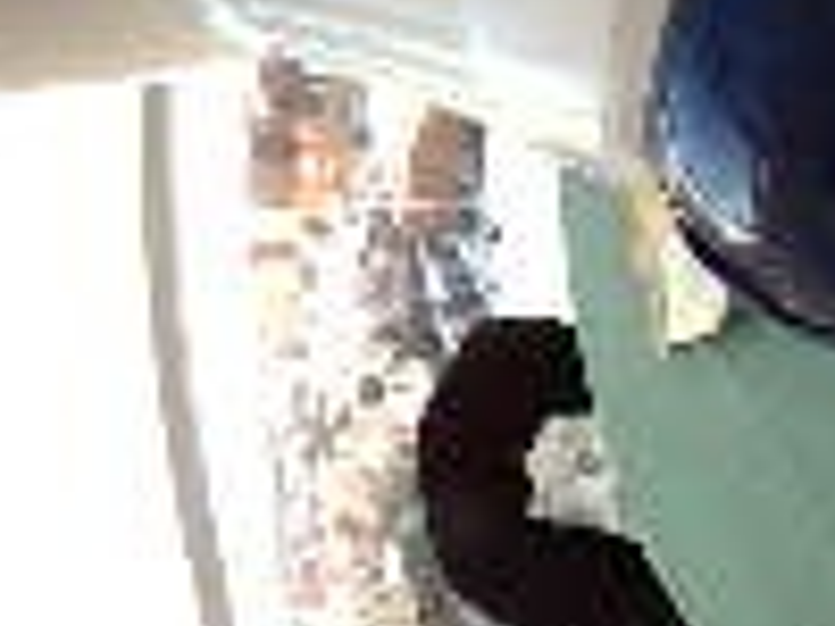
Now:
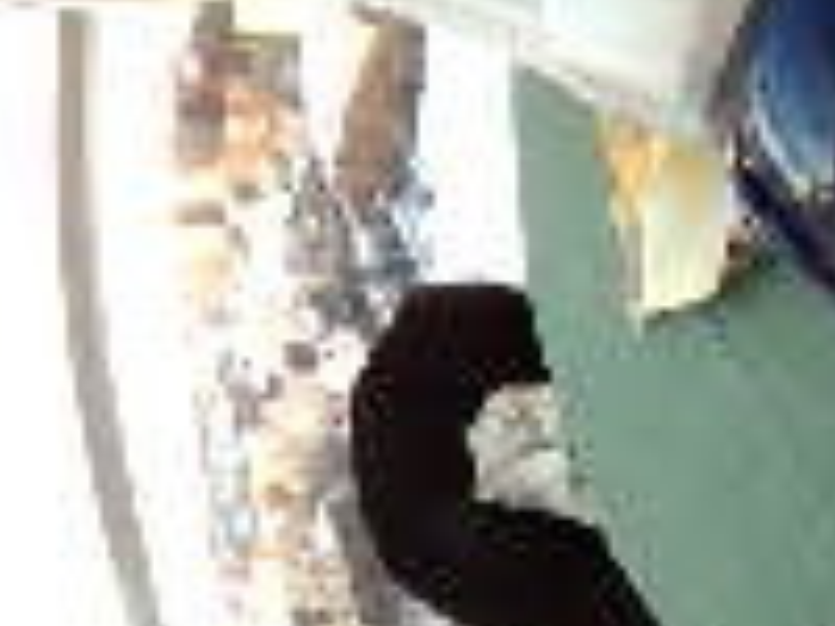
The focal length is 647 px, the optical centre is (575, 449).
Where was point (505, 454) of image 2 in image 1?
[557, 476]
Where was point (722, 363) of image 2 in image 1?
[739, 391]
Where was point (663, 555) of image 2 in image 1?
[699, 571]
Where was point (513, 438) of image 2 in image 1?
[565, 462]
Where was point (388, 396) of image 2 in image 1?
[453, 420]
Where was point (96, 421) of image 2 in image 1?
[179, 445]
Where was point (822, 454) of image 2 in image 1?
[823, 470]
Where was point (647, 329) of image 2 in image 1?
[670, 360]
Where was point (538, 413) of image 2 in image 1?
[587, 439]
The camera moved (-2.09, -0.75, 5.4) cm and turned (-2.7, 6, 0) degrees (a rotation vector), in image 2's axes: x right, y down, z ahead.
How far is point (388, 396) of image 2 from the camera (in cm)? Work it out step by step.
Same point in image 1: (453, 420)
Lens distortion: small
Without the rotation = (453, 420) rotated by (2.7, -6, 0) degrees = (381, 388)
Disparity in y = 388 - 396 = -8 px, too small to triangulate
Depth ≈ 80.4 cm
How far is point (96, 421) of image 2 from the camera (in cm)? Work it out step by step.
Same point in image 1: (179, 445)
Lens distortion: too large to triangulate
Depth ≈ 103.4 cm
